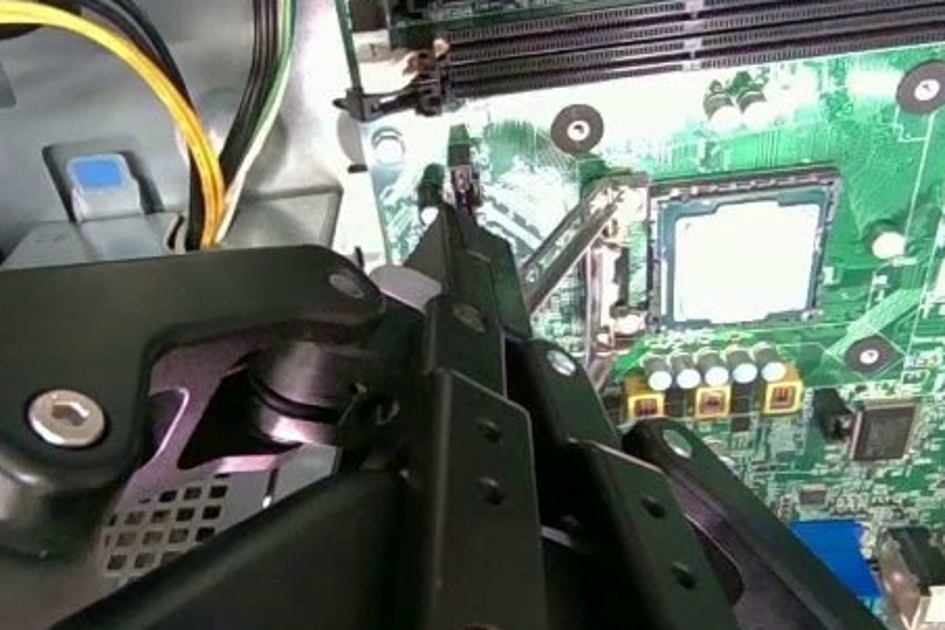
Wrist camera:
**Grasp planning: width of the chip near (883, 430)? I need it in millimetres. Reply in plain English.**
Measured across, the chip near (883, 430) comes to 16 millimeters.

